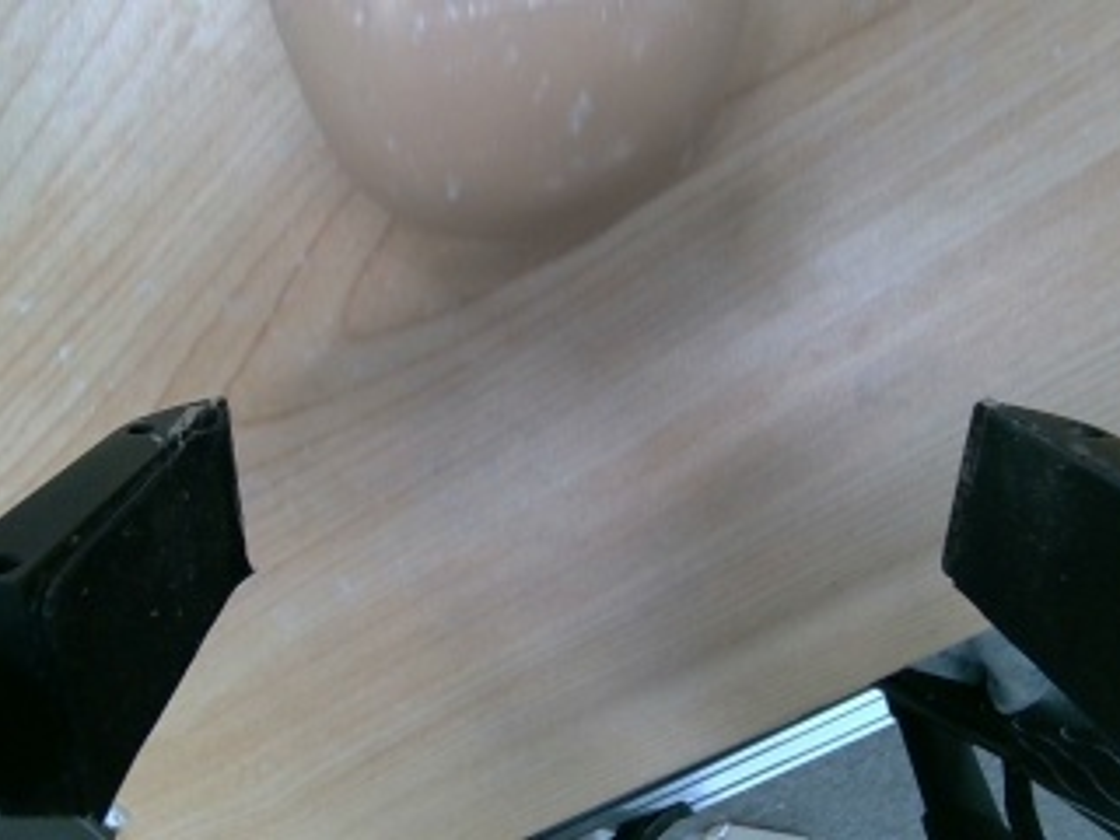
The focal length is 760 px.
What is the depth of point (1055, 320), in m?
0.123
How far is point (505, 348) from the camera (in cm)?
12.7
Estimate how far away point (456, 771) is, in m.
0.178
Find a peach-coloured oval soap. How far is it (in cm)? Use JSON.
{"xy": [512, 113], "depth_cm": 8.5}
